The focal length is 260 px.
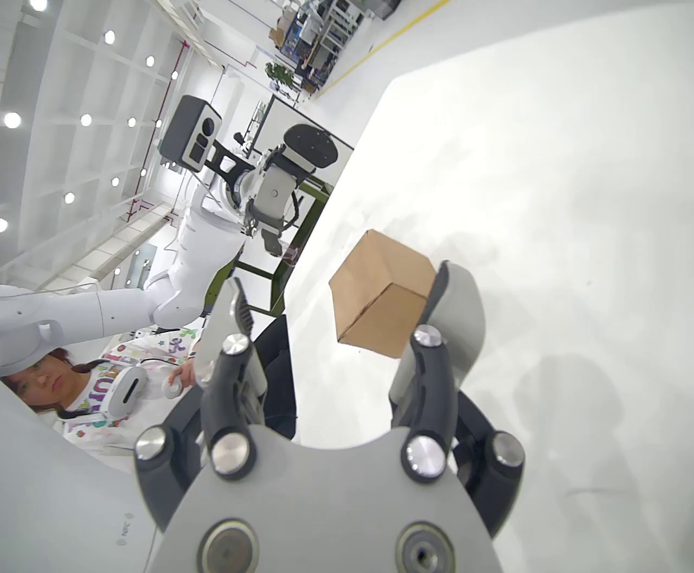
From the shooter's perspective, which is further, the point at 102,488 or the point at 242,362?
the point at 102,488

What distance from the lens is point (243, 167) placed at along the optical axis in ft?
1.124

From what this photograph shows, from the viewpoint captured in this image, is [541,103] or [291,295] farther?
[291,295]

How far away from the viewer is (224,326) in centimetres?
9.6

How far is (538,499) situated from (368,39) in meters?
4.714

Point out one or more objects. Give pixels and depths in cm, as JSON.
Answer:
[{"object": "carton", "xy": [379, 295], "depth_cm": 20.8}]

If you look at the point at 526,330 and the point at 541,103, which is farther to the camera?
the point at 541,103

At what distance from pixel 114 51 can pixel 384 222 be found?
659.6 cm

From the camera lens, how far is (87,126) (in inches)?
168.74

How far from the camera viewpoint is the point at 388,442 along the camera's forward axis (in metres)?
0.062

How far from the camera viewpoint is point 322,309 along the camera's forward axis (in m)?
0.486

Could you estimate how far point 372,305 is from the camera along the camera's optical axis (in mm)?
212

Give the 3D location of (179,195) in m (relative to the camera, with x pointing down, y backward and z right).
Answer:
(-1.829, -6.040, -3.683)

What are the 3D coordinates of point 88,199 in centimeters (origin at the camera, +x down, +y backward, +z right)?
(-146.2, -494.7, -493.4)

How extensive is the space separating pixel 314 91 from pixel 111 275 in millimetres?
5695

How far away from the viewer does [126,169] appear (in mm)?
5632

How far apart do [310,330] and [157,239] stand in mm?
6658

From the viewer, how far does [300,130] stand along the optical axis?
252mm
